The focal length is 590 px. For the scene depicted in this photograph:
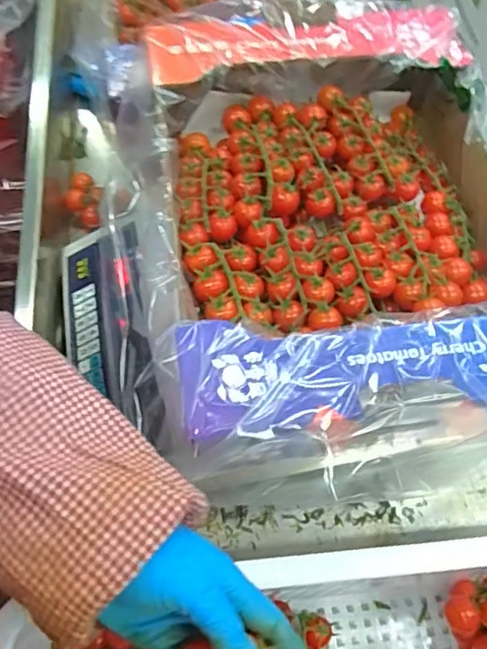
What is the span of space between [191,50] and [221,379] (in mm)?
329

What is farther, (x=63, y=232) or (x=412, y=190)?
(x=63, y=232)

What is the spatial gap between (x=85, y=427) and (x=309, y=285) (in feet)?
0.725

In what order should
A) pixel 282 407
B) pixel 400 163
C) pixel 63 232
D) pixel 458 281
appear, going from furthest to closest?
pixel 63 232 > pixel 400 163 > pixel 458 281 > pixel 282 407

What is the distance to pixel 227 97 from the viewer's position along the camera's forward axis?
0.572 m

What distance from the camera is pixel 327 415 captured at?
1.226 feet

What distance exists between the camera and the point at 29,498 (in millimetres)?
286

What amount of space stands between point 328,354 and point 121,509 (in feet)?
0.571

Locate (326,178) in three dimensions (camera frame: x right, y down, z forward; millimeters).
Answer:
(74, -130, 523)

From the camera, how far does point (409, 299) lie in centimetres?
47.3

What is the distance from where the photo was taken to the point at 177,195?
1.664ft

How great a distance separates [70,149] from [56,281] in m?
0.185

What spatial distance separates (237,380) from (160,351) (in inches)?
2.20

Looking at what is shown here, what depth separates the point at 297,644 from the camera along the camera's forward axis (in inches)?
12.07

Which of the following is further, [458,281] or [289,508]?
[289,508]

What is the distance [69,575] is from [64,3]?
32.05 inches

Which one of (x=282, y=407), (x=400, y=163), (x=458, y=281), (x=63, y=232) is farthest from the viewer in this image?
(x=63, y=232)

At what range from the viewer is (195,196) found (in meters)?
0.515

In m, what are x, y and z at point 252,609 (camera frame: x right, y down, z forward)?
(0.005, 0.147, 0.303)

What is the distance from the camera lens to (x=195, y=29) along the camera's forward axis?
0.548 meters

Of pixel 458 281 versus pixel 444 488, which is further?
pixel 444 488

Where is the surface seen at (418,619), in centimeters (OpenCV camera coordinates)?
(15.4, 25.9, 51.5)

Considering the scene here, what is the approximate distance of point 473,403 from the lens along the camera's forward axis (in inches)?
15.69
